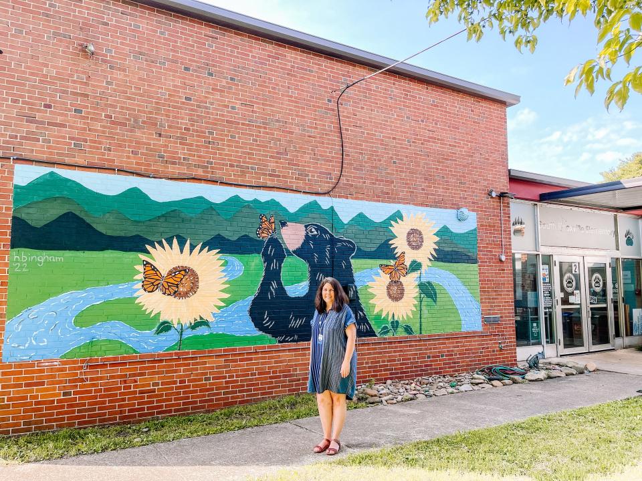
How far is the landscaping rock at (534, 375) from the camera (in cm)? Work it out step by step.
Edge pixels: (524, 376), (546, 375)
Actual size: about 38.2 cm
Size in the image = sqrt((546 - 524)^2 + (376 - 375)^2) = 22 px
Focal length: about 510 px
Depth = focal length * actual size / size in the image = 510 * 38.2 / 22 = 885.5 cm
